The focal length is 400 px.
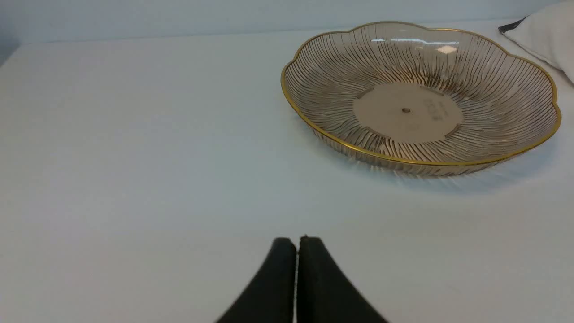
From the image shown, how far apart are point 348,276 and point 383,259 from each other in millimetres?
28

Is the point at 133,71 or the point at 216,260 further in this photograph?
the point at 133,71

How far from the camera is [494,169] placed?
1.087 ft

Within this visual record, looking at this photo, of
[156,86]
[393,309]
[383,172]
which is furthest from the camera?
[156,86]

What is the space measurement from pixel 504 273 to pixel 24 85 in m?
0.48

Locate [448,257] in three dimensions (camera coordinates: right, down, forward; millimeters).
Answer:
(104, 60, 265)

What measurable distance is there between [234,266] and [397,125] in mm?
201

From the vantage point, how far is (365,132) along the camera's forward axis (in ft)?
1.19

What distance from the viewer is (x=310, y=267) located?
0.315 ft

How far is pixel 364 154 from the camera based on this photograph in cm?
29.8

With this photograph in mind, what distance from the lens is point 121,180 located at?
32.2 cm

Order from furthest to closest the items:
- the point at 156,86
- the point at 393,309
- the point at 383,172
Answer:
1. the point at 156,86
2. the point at 383,172
3. the point at 393,309

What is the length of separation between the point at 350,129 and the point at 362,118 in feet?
0.08

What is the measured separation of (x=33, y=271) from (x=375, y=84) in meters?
0.34

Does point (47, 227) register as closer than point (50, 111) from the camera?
Yes

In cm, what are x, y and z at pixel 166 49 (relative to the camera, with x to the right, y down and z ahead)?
(-15.2, -14.5, 50.5)

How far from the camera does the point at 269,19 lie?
542 mm

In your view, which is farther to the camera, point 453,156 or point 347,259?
point 453,156

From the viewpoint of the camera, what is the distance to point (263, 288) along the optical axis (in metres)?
0.09

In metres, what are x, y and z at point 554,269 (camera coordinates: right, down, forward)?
(0.169, 0.066, 0.259)

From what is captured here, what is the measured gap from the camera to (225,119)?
388mm

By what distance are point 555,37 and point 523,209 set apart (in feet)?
0.90

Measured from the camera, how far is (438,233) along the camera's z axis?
28.1cm
